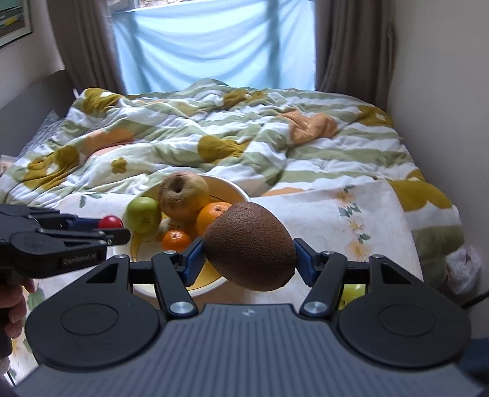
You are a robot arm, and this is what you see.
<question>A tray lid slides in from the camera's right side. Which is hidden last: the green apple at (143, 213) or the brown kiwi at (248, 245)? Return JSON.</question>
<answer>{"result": "the green apple"}</answer>
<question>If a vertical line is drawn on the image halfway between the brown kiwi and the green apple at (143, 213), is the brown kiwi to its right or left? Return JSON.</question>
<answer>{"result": "right"}</answer>
